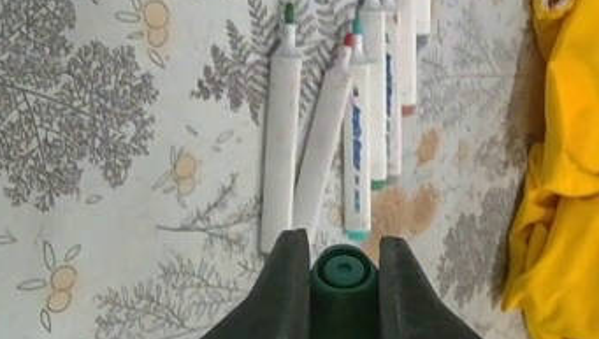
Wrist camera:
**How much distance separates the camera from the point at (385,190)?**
about 40.8 centimeters

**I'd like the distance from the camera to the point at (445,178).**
about 45.7 centimeters

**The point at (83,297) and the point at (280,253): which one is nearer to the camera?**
the point at (280,253)

